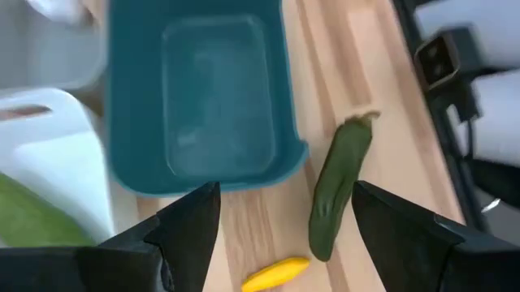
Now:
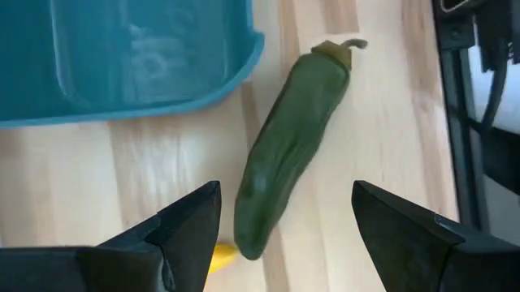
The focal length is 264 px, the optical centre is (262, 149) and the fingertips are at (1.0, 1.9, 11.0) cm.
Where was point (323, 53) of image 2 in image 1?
[353, 121]
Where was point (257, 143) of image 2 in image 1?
[319, 182]
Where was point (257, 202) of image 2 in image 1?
[324, 221]
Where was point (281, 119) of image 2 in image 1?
[333, 164]
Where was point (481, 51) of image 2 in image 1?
[455, 110]
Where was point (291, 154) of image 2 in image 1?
[342, 187]
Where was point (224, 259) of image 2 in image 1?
[302, 266]
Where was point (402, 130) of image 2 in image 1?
[413, 167]
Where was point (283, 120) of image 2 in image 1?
[334, 164]
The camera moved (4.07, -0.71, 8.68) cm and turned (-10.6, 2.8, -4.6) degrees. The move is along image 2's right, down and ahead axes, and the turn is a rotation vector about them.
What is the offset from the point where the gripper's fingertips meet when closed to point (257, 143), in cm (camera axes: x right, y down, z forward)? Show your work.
Match in image 1: (319, 182)
Lens distortion: small
With the camera's turn undone = (319, 182) rotated by (10.6, -2.8, 4.6) degrees = (304, 137)
Shift in x = 304 - 257 = 47 px
Pixels from centre = 304 - 262 = 42 px
Depth = (focal length * move right - pixels from centre * move ahead) / shift = (264 * 4.07 - 42 * 8.68) / 47 = (1074.48 - 364.56) / 47 = 709.92 / 47 = 15.1 cm
Right of the camera = (x - centre x) * depth / focal length = (257 - 262) * 15.1 / 264 = -0.3 cm
Down from the camera = (y - centre y) * depth / focal length = (143 - 149) * 15.1 / 264 = -0.3 cm
From the fingertips = (right, down, depth) - fingertips = (-0.3, -0.3, 15.1) - (1.0, 1.9, 11.0) = (-1.3, -2.2, 4.1) cm
Is that point where the fingertips would close? no
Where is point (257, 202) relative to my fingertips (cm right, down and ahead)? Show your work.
Match in image 1: (324, 221)
Lens distortion: small
With the camera's turn undone = (324, 221) rotated by (10.6, -2.8, 4.6) degrees = (305, 174)
Shift in x = 305 - 257 = 48 px
Pixels from centre = 305 - 262 = 43 px
Depth = (focal length * move right - pixels from centre * move ahead) / shift = (264 * 4.07 - 43 * 8.68) / 48 = (1074.48 - 373.24) / 48 = 701.24 / 48 = 14.6 cm
Right of the camera = (x - centre x) * depth / focal length = (257 - 262) * 14.6 / 264 = -0.3 cm
Down from the camera = (y - centre y) * depth / focal length = (202 - 149) * 14.6 / 264 = 2.9 cm
From the fingertips = (right, down, depth) - fingertips = (-0.3, 2.9, 14.6) - (1.0, 1.9, 11.0) = (-1.3, 1.0, 3.6) cm
Is that point where the fingertips would close? no
